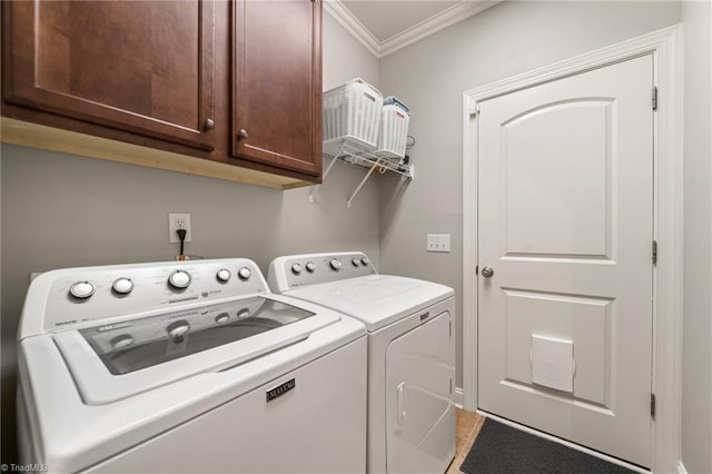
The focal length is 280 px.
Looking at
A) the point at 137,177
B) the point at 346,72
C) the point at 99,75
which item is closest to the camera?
the point at 99,75

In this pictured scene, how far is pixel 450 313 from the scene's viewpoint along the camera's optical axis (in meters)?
1.45

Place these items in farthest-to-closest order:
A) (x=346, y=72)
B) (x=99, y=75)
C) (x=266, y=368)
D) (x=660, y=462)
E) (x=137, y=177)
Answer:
(x=346, y=72), (x=660, y=462), (x=137, y=177), (x=99, y=75), (x=266, y=368)

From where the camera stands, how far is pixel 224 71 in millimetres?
1049

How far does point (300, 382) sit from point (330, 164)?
140cm

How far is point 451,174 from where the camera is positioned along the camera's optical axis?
2.10 metres

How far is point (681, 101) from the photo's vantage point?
1395 mm

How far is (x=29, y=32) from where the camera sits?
68 cm

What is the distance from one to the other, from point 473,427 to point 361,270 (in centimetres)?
124

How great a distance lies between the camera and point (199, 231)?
1350mm

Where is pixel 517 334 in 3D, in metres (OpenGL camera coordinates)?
(1.05, -0.63, -1.84)

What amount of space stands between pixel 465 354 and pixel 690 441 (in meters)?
1.05

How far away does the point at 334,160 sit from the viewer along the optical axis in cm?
179

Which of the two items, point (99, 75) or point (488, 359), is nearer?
point (99, 75)

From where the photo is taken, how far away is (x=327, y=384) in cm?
80

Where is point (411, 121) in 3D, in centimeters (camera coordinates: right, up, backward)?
(45, 94, -230)

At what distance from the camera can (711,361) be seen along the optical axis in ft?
3.77

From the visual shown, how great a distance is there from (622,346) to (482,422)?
944 millimetres

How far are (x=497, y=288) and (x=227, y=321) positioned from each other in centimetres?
169

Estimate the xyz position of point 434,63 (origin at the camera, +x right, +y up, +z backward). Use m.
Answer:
(0.60, 1.32, -2.17)

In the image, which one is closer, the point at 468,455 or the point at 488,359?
the point at 468,455

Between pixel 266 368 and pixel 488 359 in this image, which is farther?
pixel 488 359

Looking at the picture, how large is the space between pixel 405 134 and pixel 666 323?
1.80 meters
